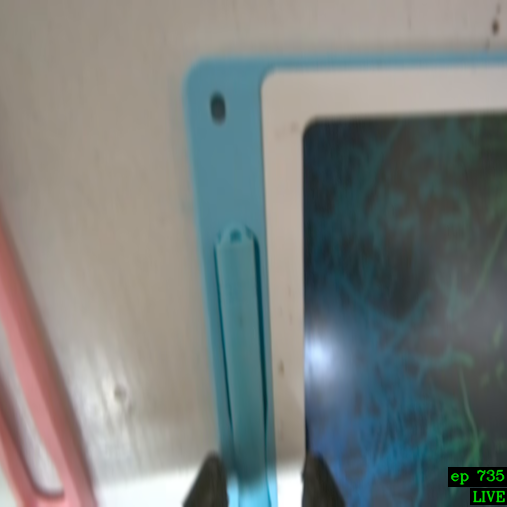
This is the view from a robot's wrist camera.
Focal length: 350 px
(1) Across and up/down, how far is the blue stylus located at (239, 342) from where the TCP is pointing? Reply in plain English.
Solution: The move is 0.6 cm left and 3.8 cm up.
